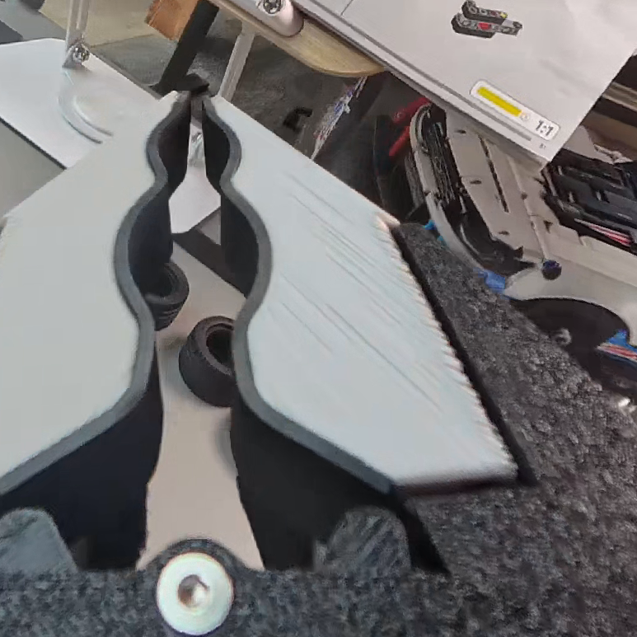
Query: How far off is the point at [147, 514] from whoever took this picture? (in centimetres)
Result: around 28.6 cm
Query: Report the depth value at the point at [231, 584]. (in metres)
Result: around 0.058 m
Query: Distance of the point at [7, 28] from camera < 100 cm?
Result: yes
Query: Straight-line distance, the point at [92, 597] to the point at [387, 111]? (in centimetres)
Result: around 44.9 cm
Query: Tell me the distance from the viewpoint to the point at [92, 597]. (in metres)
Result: around 0.055 m
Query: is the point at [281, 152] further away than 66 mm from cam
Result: yes
